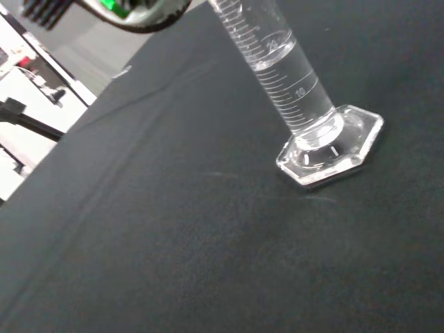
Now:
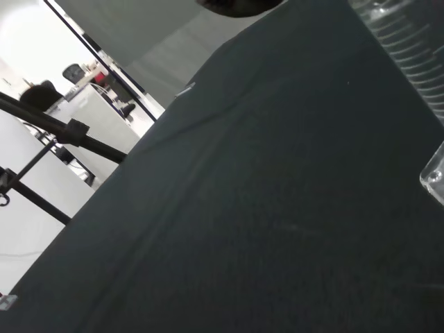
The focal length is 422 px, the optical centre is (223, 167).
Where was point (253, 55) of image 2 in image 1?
[185, 40]
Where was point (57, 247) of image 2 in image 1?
[2, 217]
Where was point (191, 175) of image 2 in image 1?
[130, 144]
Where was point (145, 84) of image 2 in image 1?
[75, 71]
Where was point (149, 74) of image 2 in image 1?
[81, 58]
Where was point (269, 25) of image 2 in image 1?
[200, 13]
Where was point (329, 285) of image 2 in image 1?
[238, 206]
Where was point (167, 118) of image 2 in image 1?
[106, 97]
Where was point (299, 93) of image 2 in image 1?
[223, 72]
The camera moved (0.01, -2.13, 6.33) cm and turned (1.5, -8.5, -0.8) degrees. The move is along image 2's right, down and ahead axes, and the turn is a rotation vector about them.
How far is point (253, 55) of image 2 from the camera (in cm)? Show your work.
Same point in image 1: (185, 40)
Lens distortion: small
With the camera's turn undone = (185, 40) rotated by (-1.5, 8.5, 0.8) degrees = (249, 52)
Shift in x = 249 - 253 = -4 px, too small to triangulate
Estimated depth ~ 59.3 cm
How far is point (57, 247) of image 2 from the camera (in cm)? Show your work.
Same point in image 1: (2, 217)
Lens distortion: small
With the camera's turn undone = (2, 217) rotated by (-1.5, 8.5, 0.8) degrees = (75, 222)
Shift in y = 222 - 247 = -25 px
Pixels from centre = 222 - 167 = 55 px
Depth = (focal length * move down - pixels from centre * move ahead) / shift = (422 * (-2.13) - 55 * 6.33) / (-25) = (-898.86 - 348.15) / (-25) = -1247.01 / (-25) = 49.9 cm
